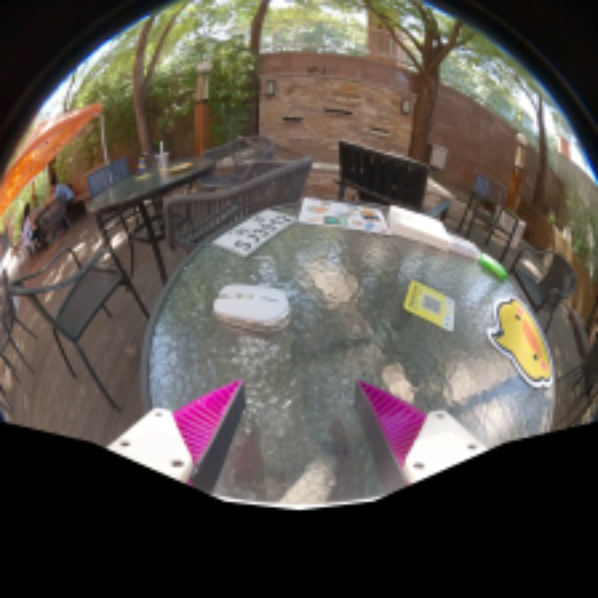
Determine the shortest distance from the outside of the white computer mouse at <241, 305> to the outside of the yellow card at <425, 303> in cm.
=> 17.4
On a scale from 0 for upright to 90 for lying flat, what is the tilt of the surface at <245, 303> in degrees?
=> 82
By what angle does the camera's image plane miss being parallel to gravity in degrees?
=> 44
